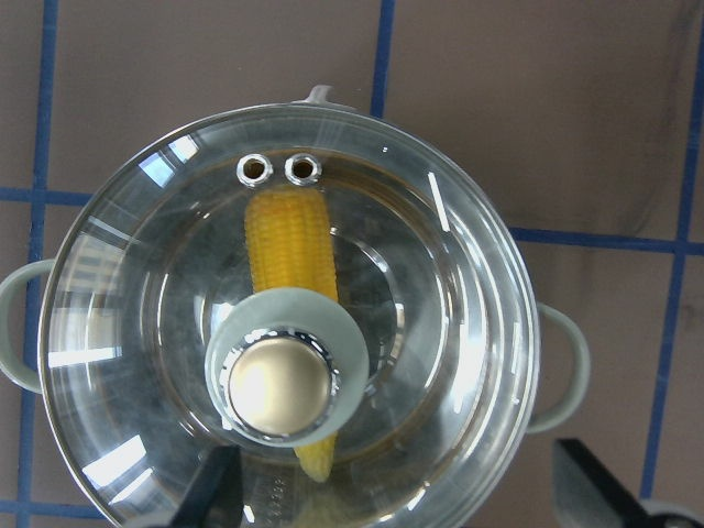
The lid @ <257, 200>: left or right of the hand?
left

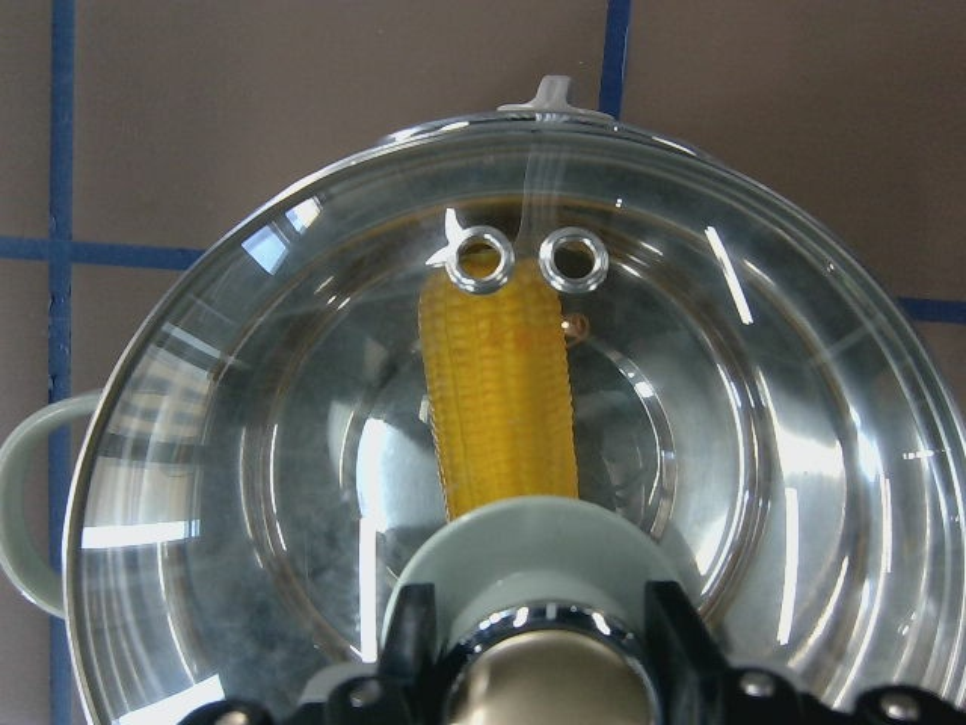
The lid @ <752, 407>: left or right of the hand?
right

